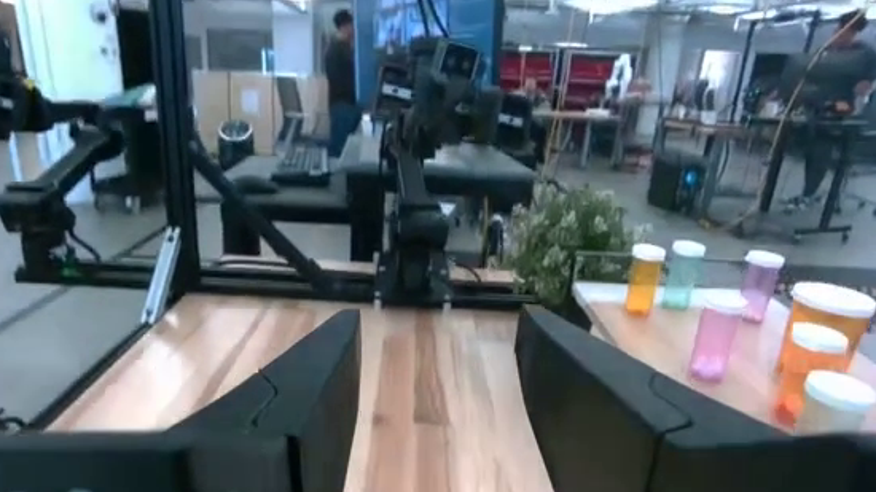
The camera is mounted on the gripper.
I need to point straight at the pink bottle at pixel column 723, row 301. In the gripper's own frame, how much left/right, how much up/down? The gripper should go 22 cm to the right and 11 cm down.
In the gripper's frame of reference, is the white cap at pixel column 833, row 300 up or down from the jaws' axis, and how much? The gripper's vertical error to the white cap at pixel column 833, row 300, expressed in its own frame, is 11 cm down.
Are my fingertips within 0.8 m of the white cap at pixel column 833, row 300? yes
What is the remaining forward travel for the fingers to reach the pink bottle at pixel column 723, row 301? 22 cm.
